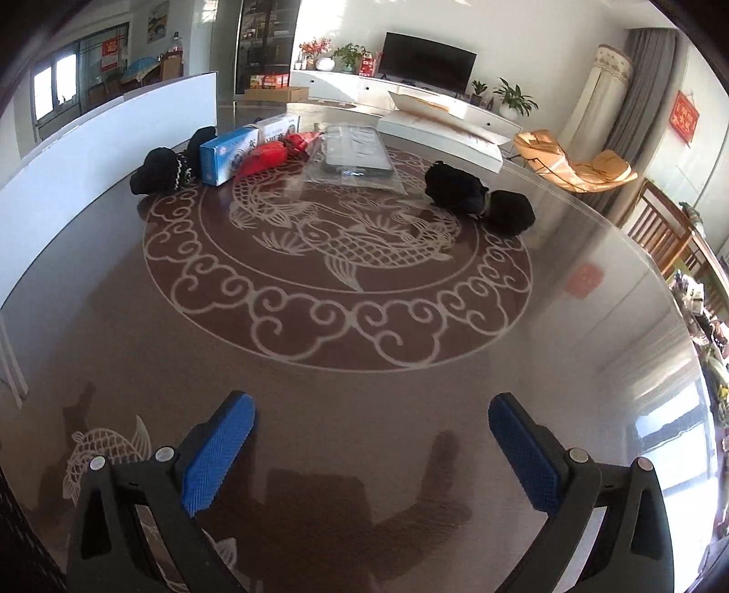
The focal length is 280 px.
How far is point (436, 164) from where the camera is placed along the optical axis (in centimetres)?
21.8

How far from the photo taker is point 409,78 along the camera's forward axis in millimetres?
2032

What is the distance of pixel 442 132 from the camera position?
0.372 m

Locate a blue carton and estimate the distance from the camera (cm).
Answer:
(228,153), 20.1 cm

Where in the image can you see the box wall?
(114, 132)

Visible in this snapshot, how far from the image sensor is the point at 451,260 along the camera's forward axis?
8.03 inches

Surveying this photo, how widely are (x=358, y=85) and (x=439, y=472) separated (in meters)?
3.078

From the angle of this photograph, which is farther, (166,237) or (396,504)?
(166,237)

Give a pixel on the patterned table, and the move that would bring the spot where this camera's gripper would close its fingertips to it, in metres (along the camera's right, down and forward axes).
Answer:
(319, 365), offset (-0.026, -0.011, 0.006)

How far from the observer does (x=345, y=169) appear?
241 millimetres

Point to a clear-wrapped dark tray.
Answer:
(355, 155)

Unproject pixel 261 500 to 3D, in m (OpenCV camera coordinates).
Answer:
(-0.045, 0.078, 0.092)

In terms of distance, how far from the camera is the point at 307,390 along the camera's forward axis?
0.414 feet

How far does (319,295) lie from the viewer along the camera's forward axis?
0.530 ft

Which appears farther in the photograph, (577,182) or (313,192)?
(577,182)

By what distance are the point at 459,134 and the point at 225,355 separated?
0.479 m

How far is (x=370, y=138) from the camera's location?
314 mm

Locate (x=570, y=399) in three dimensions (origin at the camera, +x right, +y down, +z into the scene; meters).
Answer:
(0.134, 0.057, 0.146)

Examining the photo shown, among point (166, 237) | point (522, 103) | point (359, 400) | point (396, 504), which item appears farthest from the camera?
point (522, 103)

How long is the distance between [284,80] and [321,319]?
128.26 inches

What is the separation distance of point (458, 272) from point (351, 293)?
0.084 metres
